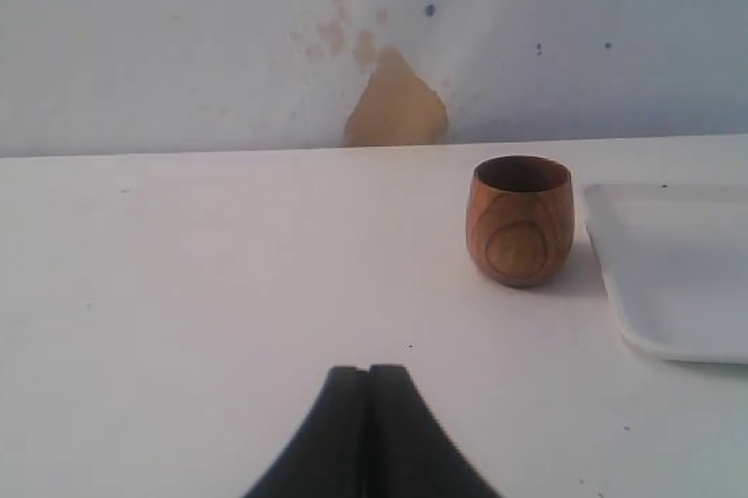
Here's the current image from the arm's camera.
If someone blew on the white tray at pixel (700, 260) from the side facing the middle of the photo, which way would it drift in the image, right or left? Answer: right
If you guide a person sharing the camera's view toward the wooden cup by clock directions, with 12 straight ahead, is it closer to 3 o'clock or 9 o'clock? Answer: 3 o'clock
